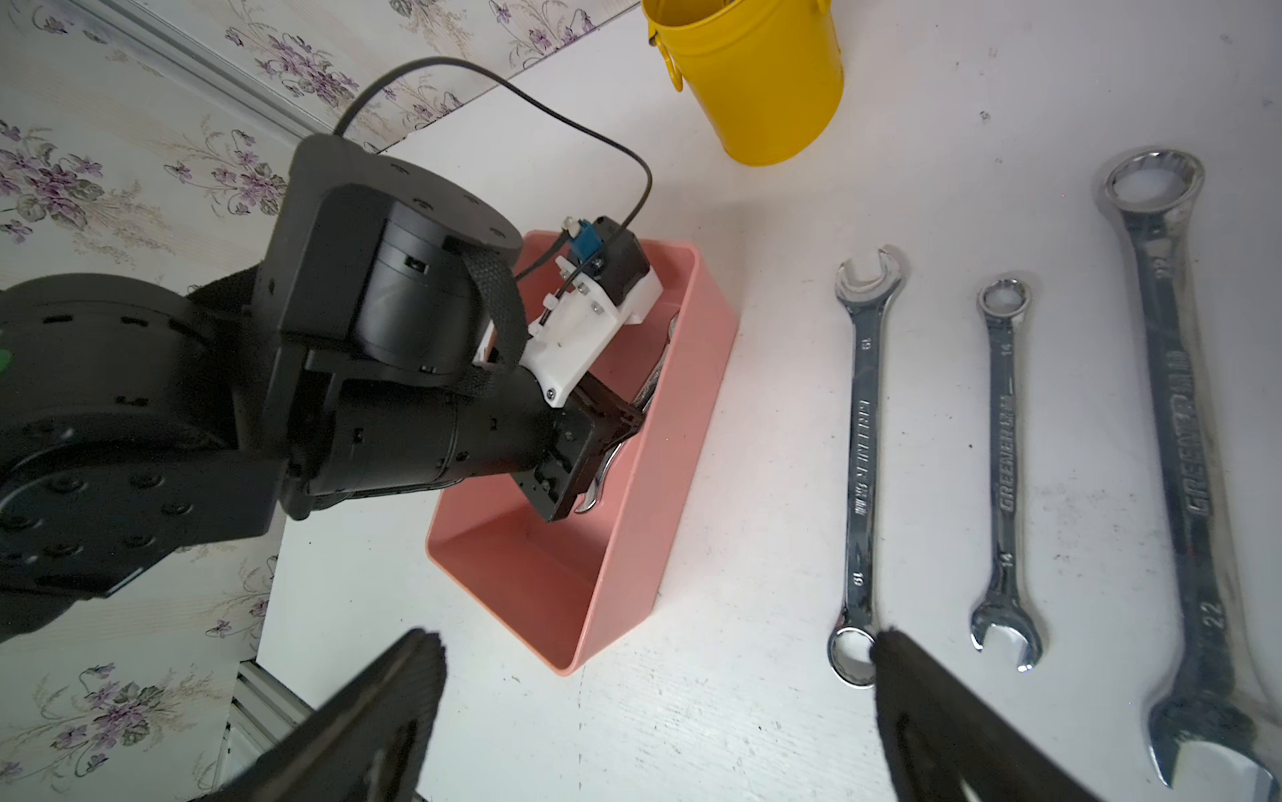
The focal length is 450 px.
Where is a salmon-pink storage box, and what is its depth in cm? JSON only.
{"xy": [611, 544], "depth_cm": 24.0}
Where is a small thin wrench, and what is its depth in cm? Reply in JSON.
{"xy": [1003, 299], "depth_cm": 24.0}
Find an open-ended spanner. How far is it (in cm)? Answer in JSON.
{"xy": [865, 296], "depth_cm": 27.2}
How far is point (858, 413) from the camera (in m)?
0.262
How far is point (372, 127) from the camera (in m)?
0.689
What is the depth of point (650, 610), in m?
0.311
